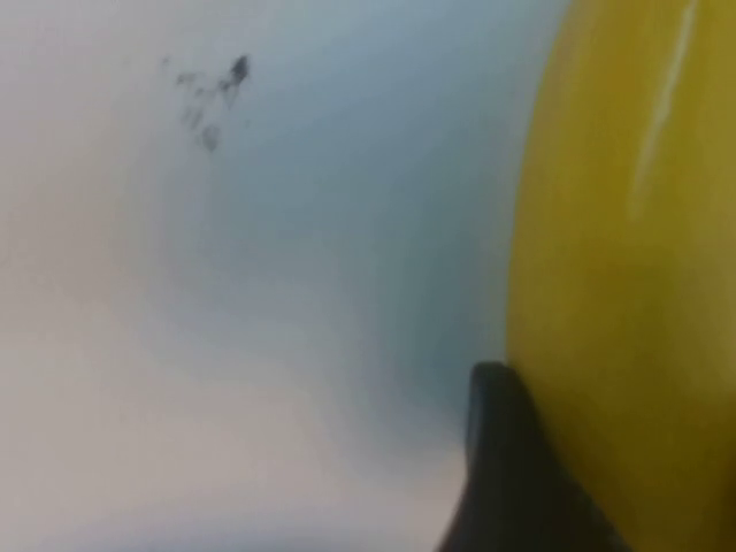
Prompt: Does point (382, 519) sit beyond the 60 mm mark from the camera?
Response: yes

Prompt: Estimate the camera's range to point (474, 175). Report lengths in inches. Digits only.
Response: 4.9

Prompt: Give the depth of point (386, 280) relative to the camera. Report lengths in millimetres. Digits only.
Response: 119

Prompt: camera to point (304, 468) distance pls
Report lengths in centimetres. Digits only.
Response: 12.1

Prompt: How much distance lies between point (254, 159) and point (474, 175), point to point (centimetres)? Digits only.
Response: 3.9

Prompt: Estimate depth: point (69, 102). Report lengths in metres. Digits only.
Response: 0.114

